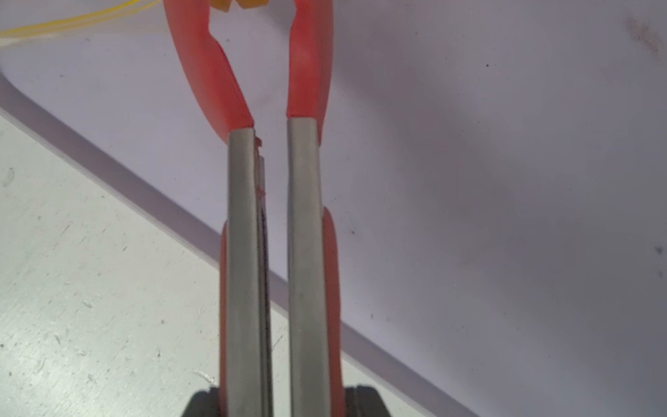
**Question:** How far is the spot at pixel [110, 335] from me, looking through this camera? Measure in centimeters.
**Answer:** 18.9 cm

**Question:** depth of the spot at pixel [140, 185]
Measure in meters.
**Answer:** 0.185 m

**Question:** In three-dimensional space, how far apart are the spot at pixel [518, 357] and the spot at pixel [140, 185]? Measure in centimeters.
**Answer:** 18.4 cm

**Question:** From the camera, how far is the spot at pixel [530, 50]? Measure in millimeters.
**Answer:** 230 mm

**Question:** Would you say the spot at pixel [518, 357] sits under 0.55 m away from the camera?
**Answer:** yep

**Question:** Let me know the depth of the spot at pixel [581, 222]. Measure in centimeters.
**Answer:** 23.5 cm

